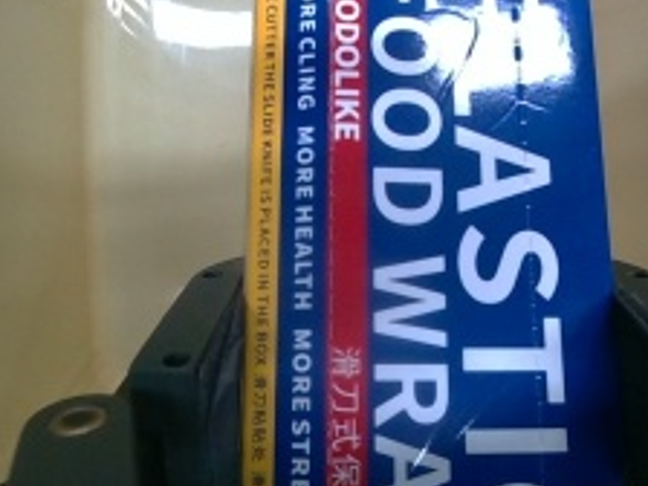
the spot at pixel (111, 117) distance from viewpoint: 23 cm
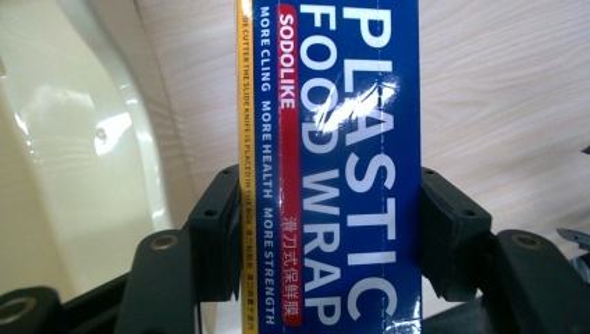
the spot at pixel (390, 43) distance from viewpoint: 9 cm
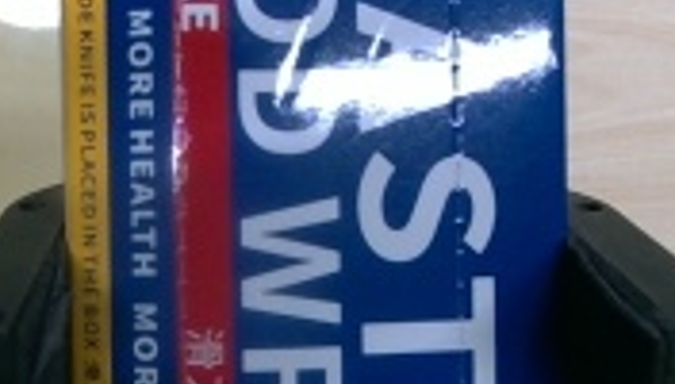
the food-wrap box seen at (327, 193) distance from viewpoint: 9 cm
